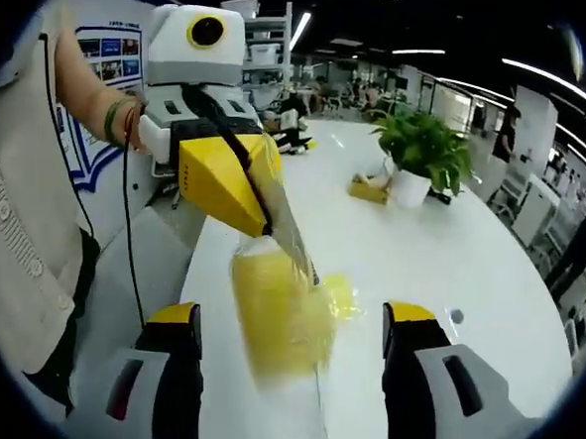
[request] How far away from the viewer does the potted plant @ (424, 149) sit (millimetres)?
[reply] I'd estimate 496 mm.
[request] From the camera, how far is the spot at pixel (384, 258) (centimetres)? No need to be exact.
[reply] 48 cm from the camera.
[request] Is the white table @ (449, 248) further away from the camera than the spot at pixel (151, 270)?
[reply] yep
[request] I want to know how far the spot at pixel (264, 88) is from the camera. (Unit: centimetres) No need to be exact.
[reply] Its depth is about 199 cm.
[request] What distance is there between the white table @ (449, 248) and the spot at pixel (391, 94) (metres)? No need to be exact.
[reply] Roughly 5.72 m.
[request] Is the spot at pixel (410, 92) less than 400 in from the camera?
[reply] yep
